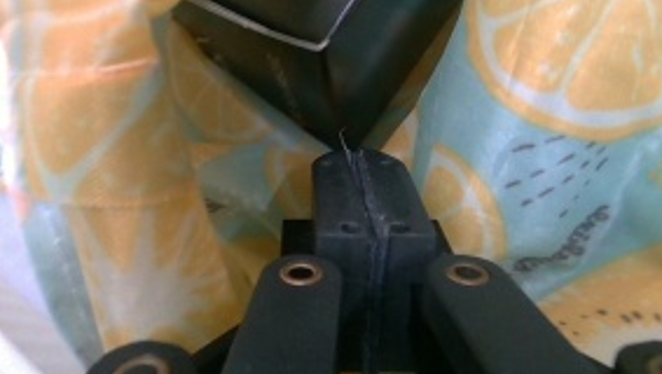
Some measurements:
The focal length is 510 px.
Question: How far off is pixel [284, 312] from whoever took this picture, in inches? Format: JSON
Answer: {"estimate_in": 2.6}

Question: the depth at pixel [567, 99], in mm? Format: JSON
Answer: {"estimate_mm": 96}

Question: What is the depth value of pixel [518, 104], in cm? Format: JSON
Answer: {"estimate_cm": 9.6}

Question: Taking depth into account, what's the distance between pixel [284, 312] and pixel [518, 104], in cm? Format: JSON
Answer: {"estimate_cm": 6.0}

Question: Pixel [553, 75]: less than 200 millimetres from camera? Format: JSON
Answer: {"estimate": true}

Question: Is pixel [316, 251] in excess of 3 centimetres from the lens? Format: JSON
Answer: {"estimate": true}

